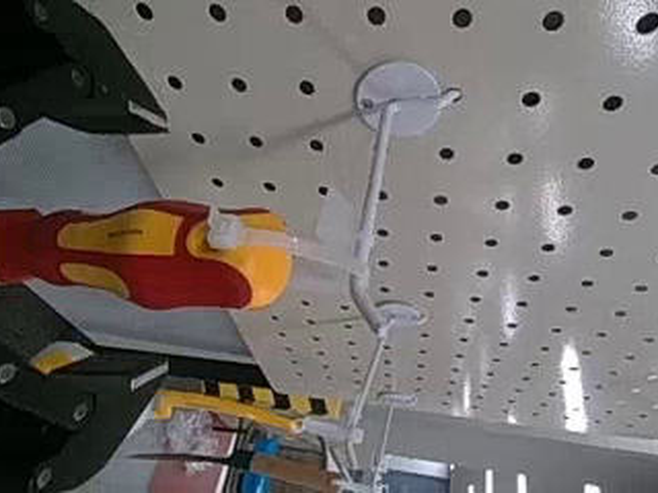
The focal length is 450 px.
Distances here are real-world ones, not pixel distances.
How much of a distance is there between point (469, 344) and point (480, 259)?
0.346 feet

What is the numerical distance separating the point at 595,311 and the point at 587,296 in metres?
0.019

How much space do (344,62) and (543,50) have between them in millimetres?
71

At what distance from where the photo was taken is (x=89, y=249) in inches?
4.96

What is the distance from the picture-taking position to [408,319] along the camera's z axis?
30.8 cm

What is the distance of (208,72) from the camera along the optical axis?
186mm

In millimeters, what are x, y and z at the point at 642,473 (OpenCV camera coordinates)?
(1452, 1058, 1934)

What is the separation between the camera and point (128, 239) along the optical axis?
0.395 feet

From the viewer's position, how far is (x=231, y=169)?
0.229m

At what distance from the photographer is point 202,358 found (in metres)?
0.554

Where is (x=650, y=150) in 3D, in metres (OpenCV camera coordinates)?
(0.128, -0.038, 0.168)

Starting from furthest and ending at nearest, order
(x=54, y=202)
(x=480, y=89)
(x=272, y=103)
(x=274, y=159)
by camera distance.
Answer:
(x=54, y=202) → (x=274, y=159) → (x=272, y=103) → (x=480, y=89)

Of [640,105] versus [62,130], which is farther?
[62,130]

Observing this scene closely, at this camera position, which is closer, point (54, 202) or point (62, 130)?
point (62, 130)

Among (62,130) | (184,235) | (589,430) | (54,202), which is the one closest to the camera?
(184,235)

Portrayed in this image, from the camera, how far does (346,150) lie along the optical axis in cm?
20.2

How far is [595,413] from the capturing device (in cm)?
39.0

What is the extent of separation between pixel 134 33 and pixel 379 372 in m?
0.323

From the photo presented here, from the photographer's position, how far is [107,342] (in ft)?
1.915

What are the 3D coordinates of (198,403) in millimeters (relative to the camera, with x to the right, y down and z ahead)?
(-82, 100, 288)

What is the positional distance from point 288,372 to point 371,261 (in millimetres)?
224

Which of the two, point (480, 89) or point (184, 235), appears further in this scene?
point (480, 89)

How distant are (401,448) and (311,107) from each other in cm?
250.1
